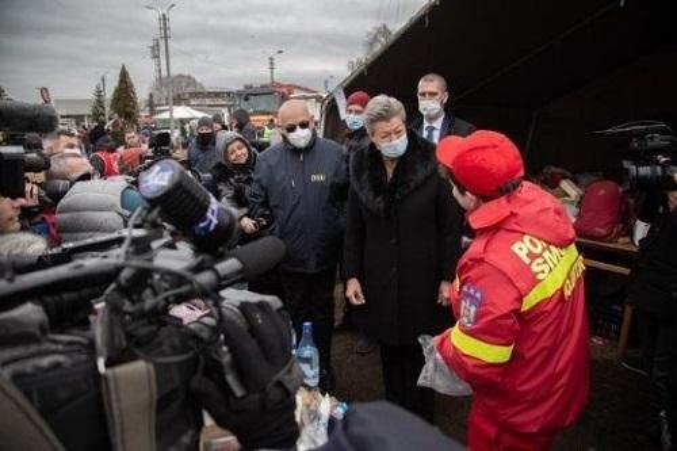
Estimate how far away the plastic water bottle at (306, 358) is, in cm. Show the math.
Opposite edges: (303, 323), (318, 386)
True size ≈ 37.3 cm
Apparent size = √((318 − 303)² + (386 − 323)²) = 65 px
Focal length ≈ 530 px
Distance from the camera = focal length × true size ÷ apparent size = 530 × 37.3 ÷ 65 = 304.1 cm
